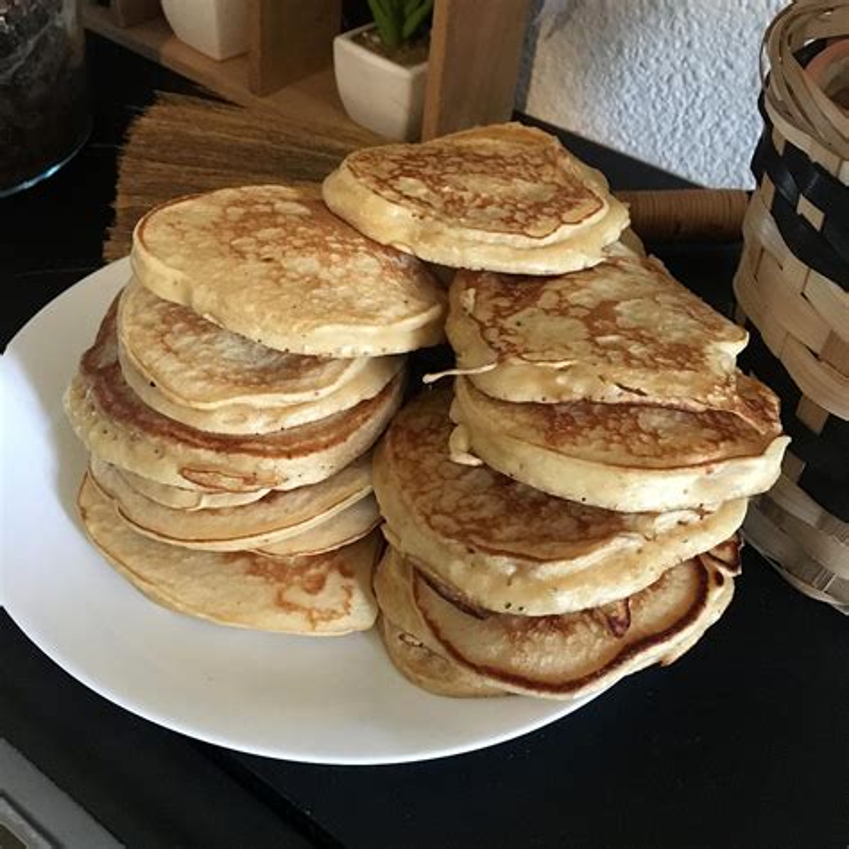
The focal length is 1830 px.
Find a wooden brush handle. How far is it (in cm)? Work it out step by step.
Location: (686, 214)
Opposite edges: (631, 214), (744, 214)
Size in the image = 744 − 631 = 113 px
True size ≈ 4.9 cm
Distance = focal length × true size ÷ size in the image = 1830 × 4.9 ÷ 113 = 79.4 cm
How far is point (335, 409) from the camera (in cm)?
59.7
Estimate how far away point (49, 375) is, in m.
0.687
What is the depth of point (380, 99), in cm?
85.9
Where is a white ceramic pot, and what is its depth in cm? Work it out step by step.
Location: (378, 88)
Opposite edges: (334, 40), (420, 133)
Size in the image = √((420 − 334)² + (133 − 40)²) = 127 px
True size ≈ 5.9 cm
Distance = focal length × true size ÷ size in the image = 1830 × 5.9 ÷ 127 = 85.0 cm
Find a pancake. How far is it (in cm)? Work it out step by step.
Location: (520, 527)
Opposite edges: (373, 480), (720, 541)
Size in the image = √((720 − 373)² + (541 − 480)²) = 352 px
True size ≈ 11.1 cm
Distance = focal length × true size ÷ size in the image = 1830 × 11.1 ÷ 352 = 57.7 cm
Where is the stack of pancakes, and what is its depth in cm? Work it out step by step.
Location: (550, 427)
Opposite edges: (507, 126), (599, 690)
Size in the image = √((599 − 507)² + (690 − 126)²) = 571 px
True size ≈ 18.2 cm
Distance = focal length × true size ÷ size in the image = 1830 × 18.2 ÷ 571 = 58.3 cm
